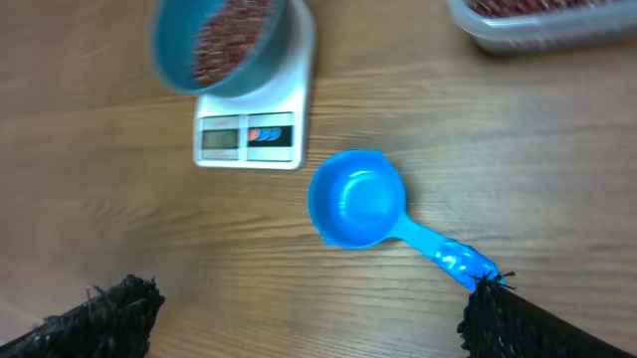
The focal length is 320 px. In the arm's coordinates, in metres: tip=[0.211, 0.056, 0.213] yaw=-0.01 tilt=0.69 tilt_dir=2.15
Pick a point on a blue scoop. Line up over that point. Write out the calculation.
Blue scoop: at (359, 215)
Going straight down, the gripper lands at: (409, 248)
Gap right in the picture: about -0.053 m
Gap up in the picture: about 0.026 m
Picture right, in the arm's axes = (cos(yaw), sin(yaw)) = (cos(-0.01), sin(-0.01)) = (1.000, -0.010)
Picture up, in the arm's axes = (-sin(yaw), cos(yaw)) = (0.010, 1.000)
Move = gap right * picture right + gap up * picture up = -0.053 * (1.000, -0.010) + 0.026 * (0.010, 1.000) = (-0.053, 0.027) m
Goal = tip + move = (0.211, 0.056) + (-0.053, 0.027) = (0.158, 0.083) m
Distance to move = sqrt((-0.053)^2 + 0.027^2) = 0.059 m
Already lined up (within 0.02 m)? 0.059 >= 0.02, so no
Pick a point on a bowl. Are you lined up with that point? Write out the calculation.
Bowl: at (182, 15)
Going straight down, the gripper lands at: (409, 248)
Gap right in the picture: about -0.244 m
Gap up in the picture: about 0.256 m
Picture right, in the arm's axes = (cos(yaw), sin(yaw)) = (cos(-0.01), sin(-0.01)) = (1.000, -0.010)
Picture up, in the arm's axes = (-sin(yaw), cos(yaw)) = (0.010, 1.000)
Move = gap right * picture right + gap up * picture up = -0.244 * (1.000, -0.010) + 0.256 * (0.010, 1.000) = (-0.241, 0.258) m
Goal = tip + move = (0.211, 0.056) + (-0.241, 0.258) = (-0.030, 0.314) m
Distance to move = sqrt((-0.241)^2 + 0.258^2) = 0.353 m
Lined up (within 0.02 m)? 0.353 >= 0.02, so no
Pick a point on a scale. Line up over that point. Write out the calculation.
Scale: at (251, 124)
Going straight down, the gripper lands at: (409, 248)
Gap right in the picture: about -0.181 m
Gap up in the picture: about 0.132 m
Picture right, in the arm's axes = (cos(yaw), sin(yaw)) = (cos(-0.01), sin(-0.01)) = (1.000, -0.010)
Picture up, in the arm's axes = (-sin(yaw), cos(yaw)) = (0.010, 1.000)
Move = gap right * picture right + gap up * picture up = -0.181 * (1.000, -0.010) + 0.132 * (0.010, 1.000) = (-0.180, 0.134) m
Goal = tip + move = (0.211, 0.056) + (-0.180, 0.134) = (0.031, 0.190) m
Distance to move = sqrt((-0.180)^2 + 0.134^2) = 0.224 m
Already lined up (within 0.02 m)? 0.224 >= 0.02, so no
